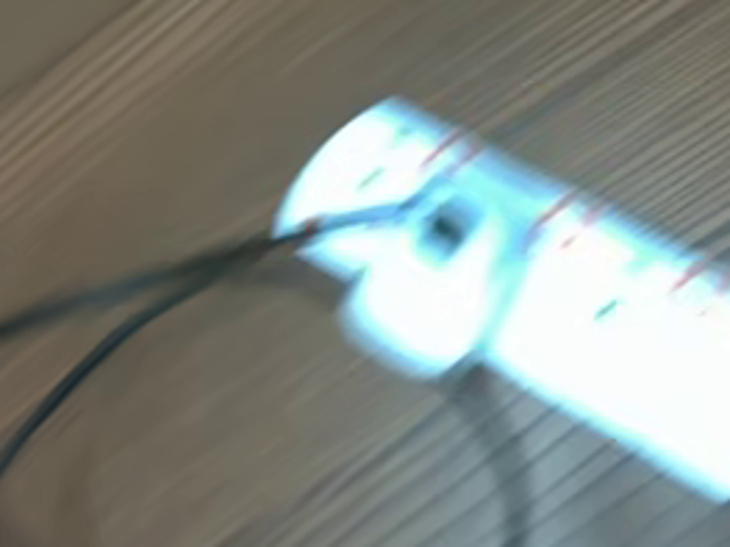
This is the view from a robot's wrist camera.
Input: How far does the camera sit from pixel [123, 229]?
Output: The depth is 16.9 inches.
Input: Please verify whether the lens is less than 21 inches from pixel [564, 379].
Output: Yes
Input: Judging from the image, how far is pixel [567, 187] from pixel [154, 481]?
Output: 8.5 inches
